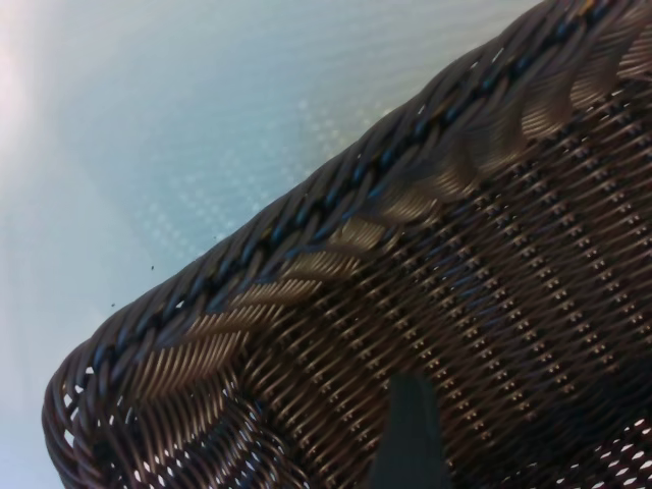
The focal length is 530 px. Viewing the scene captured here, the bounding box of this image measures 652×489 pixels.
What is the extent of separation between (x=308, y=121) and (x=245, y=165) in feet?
0.123

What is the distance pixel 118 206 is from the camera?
268mm

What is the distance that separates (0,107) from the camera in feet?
0.863

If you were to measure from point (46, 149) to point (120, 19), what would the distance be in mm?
75

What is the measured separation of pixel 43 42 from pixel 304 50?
0.414 feet

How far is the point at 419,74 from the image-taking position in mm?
238

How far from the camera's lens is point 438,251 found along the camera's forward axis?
232 mm

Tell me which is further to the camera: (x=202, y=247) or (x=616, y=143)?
(x=202, y=247)

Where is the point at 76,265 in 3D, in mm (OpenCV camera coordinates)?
(-134, 18, 277)

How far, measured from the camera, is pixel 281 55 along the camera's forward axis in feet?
0.797

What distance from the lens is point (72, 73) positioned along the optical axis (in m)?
0.256

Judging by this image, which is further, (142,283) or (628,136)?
(142,283)

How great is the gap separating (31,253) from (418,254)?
0.201 meters

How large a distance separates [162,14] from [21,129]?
0.093 m

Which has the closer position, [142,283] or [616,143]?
[616,143]

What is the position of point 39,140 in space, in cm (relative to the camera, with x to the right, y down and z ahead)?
(-14.6, -4.5, 26.5)

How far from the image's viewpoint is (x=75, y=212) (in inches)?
10.66

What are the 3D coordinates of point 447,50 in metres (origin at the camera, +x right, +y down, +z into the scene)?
(0.051, -0.080, 0.234)

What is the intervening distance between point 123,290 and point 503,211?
0.636ft

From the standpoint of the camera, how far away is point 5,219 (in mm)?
276

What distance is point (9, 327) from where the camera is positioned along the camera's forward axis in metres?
0.290
